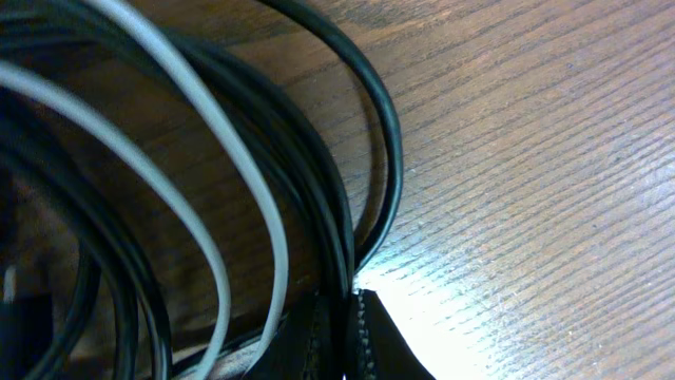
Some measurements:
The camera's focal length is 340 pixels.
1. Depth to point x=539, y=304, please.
Roughly 12.1 centimeters
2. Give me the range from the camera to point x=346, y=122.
Roughly 9.4 centimeters
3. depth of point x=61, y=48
Roughly 7.8 centimeters
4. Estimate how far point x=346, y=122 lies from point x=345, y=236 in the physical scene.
Roughly 3.1 centimeters
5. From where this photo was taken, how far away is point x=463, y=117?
Roughly 10.1 centimeters
